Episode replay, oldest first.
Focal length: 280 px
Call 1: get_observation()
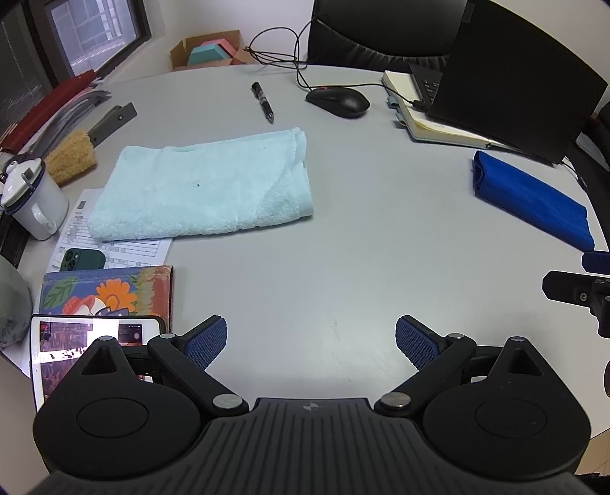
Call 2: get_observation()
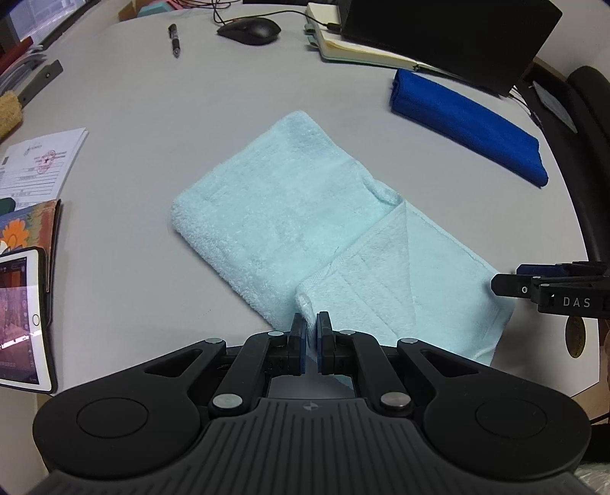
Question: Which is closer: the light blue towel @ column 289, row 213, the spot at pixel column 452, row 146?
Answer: light blue towel @ column 289, row 213

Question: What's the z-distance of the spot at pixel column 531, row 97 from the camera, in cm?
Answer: 118.2

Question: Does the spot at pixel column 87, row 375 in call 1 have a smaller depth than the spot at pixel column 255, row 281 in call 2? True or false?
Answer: True.

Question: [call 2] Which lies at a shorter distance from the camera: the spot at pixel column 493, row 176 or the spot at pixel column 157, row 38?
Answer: spot at pixel column 493, row 176

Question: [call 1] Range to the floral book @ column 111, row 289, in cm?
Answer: 25.2

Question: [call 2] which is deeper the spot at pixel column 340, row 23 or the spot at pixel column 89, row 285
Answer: spot at pixel column 340, row 23

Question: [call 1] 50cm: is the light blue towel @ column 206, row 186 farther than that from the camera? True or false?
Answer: False.

